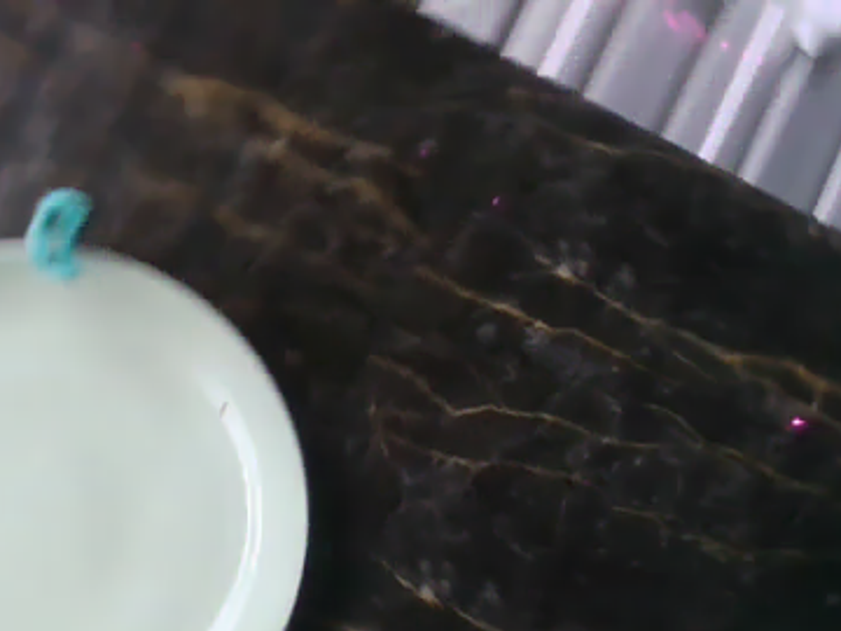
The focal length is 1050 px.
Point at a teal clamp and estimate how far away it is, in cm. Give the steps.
Location: (61, 213)
Edge pixels: (48, 274), (65, 189)
Span in pixels = sqrt((65 - 48)^2 + (274 - 189)^2) = 87 px
Real span ≈ 2.9 cm
Distance = focal length * real span / span in pixels = 1050 * 2.9 / 87 = 35.0 cm
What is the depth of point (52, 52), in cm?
41.1
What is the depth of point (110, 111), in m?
0.41
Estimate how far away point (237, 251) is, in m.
0.42
